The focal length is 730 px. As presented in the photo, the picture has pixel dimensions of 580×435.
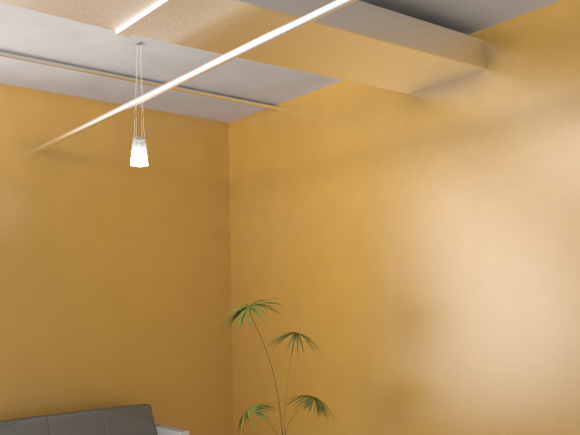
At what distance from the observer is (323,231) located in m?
8.70

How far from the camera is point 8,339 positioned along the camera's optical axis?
8176 mm

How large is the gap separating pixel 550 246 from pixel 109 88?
5315mm

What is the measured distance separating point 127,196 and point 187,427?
10.1ft

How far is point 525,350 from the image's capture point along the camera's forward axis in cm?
649

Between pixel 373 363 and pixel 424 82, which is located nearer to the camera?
pixel 424 82

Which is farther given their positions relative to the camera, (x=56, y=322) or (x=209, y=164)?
(x=209, y=164)

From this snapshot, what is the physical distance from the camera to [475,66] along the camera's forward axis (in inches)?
271

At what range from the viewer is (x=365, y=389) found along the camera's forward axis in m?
8.01

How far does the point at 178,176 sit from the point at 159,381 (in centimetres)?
270

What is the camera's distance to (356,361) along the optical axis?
8144mm

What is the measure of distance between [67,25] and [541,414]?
5517mm

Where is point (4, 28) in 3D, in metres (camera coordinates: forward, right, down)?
(6.82, -2.63, -1.75)

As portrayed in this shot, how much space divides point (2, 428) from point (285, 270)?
3.67 metres

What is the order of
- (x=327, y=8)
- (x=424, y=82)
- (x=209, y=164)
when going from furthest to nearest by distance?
(x=209, y=164) → (x=424, y=82) → (x=327, y=8)

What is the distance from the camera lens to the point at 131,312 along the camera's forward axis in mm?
9143

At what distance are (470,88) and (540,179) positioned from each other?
1238 mm

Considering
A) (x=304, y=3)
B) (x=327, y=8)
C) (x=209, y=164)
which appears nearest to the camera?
(x=327, y=8)

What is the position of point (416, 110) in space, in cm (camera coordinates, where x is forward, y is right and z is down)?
(767, 133, -113)

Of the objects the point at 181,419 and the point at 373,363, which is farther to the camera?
the point at 181,419

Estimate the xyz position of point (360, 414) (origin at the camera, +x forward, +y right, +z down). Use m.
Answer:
(8.04, 0.78, 2.18)

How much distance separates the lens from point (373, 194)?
8.08 metres

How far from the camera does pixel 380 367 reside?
785 centimetres
